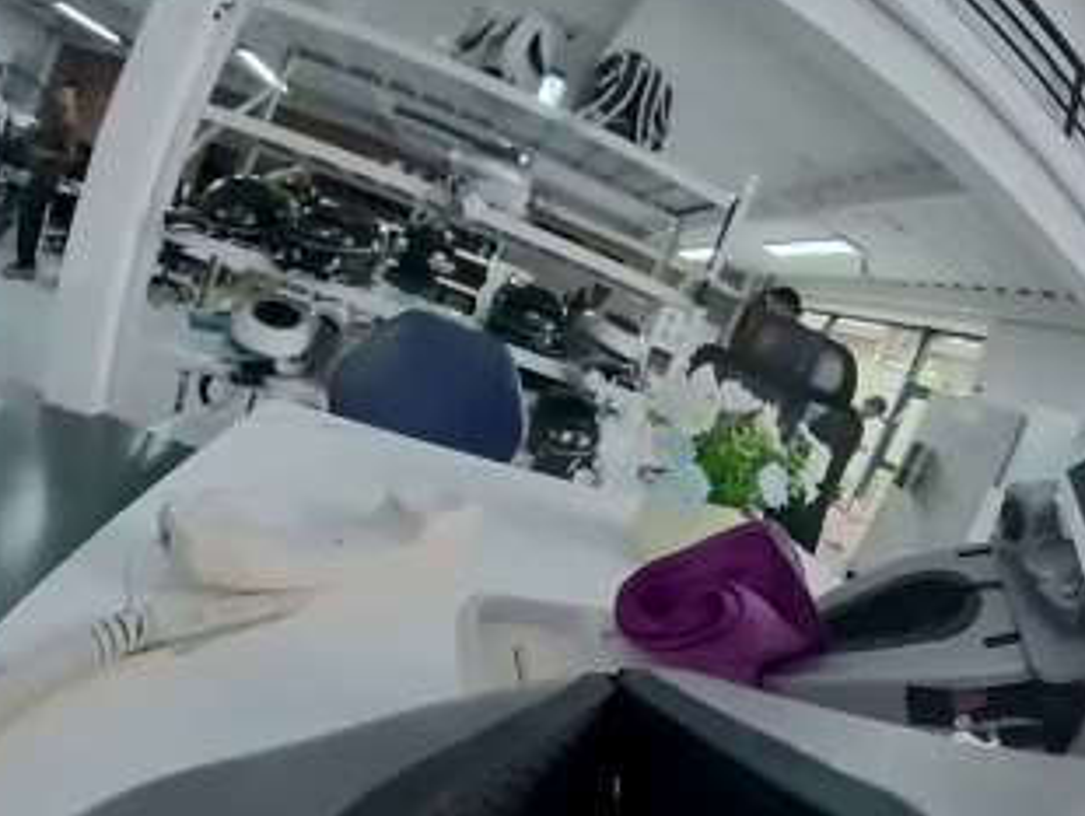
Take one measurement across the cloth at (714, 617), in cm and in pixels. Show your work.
Real span ~ 7.5 cm
Opposite edges: (640, 650), (808, 578)
Span in the image = sqrt((808 - 640)**2 + (650 - 578)**2) = 183 px
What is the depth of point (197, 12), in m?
1.18
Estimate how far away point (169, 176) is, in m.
1.39
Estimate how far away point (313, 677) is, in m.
0.21
